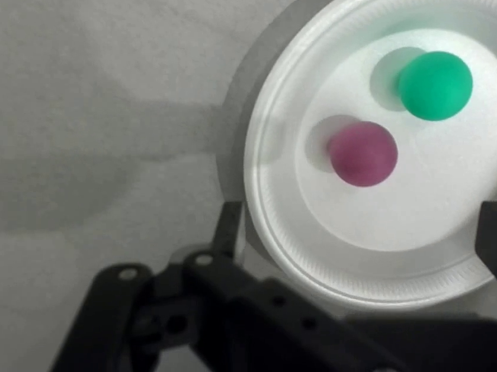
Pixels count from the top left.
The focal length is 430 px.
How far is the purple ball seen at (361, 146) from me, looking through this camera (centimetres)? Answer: 24.6cm
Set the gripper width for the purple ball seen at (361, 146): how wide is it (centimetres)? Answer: 3.8cm
